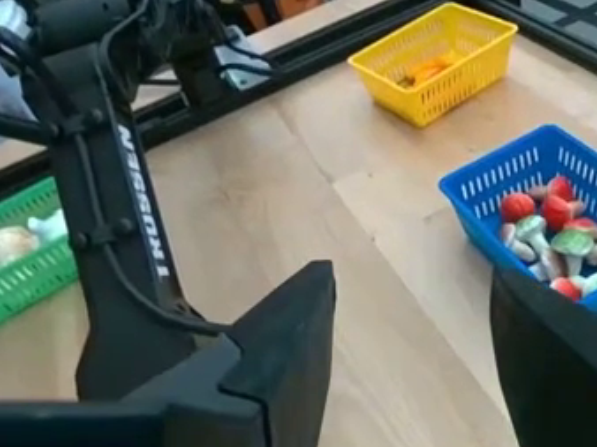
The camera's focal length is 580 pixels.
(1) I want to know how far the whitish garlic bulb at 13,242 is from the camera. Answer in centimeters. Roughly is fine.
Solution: 54 cm
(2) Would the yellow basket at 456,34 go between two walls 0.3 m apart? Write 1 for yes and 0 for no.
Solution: 1
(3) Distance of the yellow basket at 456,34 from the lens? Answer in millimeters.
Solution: 674 mm
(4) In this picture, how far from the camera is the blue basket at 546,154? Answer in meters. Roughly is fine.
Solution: 0.48 m
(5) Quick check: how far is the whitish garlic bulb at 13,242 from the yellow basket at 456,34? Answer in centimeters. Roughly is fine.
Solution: 52 cm
